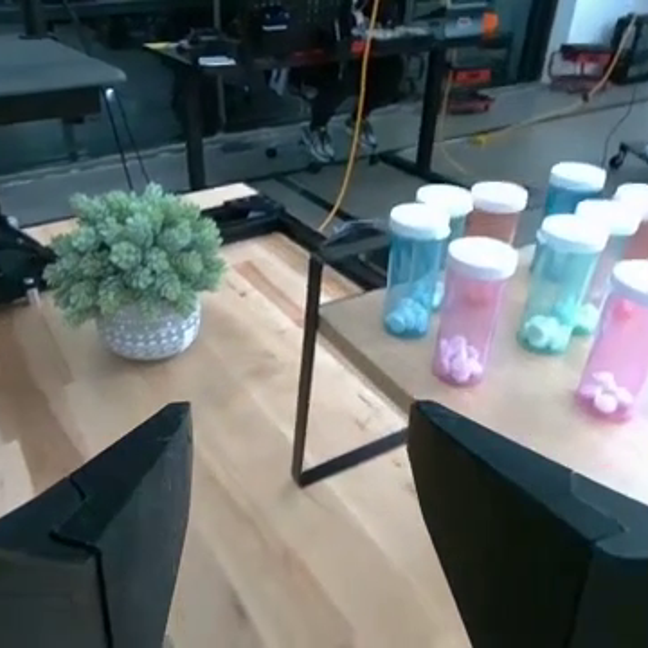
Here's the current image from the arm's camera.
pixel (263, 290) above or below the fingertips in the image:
Above.
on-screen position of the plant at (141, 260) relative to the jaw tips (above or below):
Above.
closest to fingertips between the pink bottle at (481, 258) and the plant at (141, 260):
The pink bottle.
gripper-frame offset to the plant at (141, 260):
Left by 3.9 inches; down by 2.2 inches; forward by 13.7 inches.
